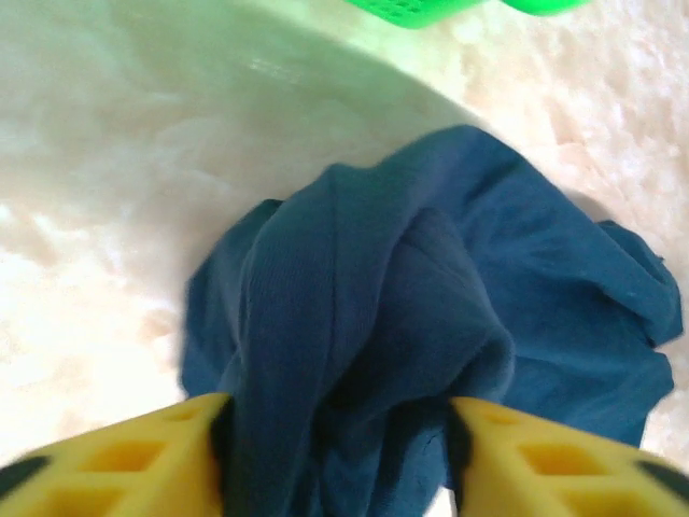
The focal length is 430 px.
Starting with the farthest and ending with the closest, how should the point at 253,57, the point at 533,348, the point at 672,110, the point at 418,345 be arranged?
the point at 672,110
the point at 533,348
the point at 253,57
the point at 418,345

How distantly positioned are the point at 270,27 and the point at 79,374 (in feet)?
0.625

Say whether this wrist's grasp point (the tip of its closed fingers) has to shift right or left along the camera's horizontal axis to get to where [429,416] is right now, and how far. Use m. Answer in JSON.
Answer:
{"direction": "right", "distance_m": 0.019}

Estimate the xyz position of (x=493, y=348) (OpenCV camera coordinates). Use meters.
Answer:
(0.036, 0.020, 0.096)

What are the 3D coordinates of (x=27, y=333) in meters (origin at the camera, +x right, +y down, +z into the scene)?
(-0.129, 0.030, 0.174)

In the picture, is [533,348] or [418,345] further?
[533,348]

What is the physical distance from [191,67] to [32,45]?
63mm

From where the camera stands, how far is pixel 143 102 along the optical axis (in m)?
0.193

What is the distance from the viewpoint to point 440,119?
263mm

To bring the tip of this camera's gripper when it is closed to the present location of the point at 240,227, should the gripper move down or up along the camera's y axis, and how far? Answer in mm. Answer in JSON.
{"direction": "up", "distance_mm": 51}

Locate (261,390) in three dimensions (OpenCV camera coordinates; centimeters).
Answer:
(-1.5, 2.4, 8.1)

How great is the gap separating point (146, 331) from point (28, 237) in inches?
2.43

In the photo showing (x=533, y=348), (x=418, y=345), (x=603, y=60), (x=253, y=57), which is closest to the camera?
(x=418, y=345)

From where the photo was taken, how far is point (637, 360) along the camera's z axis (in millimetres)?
280

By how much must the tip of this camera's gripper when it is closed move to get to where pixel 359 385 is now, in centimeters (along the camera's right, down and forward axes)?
(0.4, -0.8, -0.3)

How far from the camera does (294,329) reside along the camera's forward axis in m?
0.086

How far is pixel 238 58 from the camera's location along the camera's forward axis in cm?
21.1

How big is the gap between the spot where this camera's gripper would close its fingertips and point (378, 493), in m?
0.019

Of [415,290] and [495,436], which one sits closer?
[495,436]

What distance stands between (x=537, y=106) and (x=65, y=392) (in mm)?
331

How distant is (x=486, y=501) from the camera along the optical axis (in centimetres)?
7.0

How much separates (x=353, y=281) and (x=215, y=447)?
0.044m

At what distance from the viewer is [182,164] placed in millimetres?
200

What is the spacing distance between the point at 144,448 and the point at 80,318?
5.36 inches

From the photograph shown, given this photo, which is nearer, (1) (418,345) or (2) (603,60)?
(1) (418,345)

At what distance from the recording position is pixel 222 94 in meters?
0.208

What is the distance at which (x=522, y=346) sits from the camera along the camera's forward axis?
25.7 centimetres
